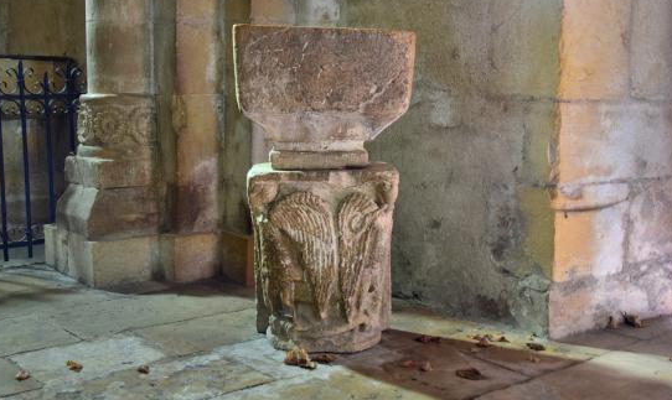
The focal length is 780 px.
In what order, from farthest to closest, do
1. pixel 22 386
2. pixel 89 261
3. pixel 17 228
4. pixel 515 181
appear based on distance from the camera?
pixel 17 228 → pixel 89 261 → pixel 515 181 → pixel 22 386

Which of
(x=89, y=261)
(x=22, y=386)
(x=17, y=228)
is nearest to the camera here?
(x=22, y=386)

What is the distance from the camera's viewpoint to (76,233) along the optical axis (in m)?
4.34

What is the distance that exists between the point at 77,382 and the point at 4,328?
88cm

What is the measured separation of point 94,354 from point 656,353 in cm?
225

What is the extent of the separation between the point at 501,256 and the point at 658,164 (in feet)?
2.89

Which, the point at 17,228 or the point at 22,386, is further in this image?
the point at 17,228

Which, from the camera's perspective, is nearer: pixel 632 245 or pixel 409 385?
pixel 409 385

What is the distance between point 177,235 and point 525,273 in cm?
197

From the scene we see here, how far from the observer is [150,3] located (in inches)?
169

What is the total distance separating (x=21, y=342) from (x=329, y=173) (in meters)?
1.49

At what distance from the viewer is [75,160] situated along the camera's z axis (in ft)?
14.5

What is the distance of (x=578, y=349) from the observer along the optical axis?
10.5 feet

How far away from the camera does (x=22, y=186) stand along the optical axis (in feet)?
20.0

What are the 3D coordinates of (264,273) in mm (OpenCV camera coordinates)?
(-282, 289, 3095)

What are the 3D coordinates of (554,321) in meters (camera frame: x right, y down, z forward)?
(0.92, 0.51, 3.33)

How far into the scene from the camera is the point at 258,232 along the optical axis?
10.1ft

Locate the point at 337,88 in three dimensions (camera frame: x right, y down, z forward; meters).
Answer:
(0.01, -0.41, 2.86)

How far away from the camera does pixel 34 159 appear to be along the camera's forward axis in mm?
6224

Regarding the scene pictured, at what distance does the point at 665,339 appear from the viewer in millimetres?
3361

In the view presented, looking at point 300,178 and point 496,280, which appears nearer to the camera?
point 300,178

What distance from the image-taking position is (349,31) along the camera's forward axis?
2.82 meters

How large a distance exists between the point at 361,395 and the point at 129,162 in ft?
7.27
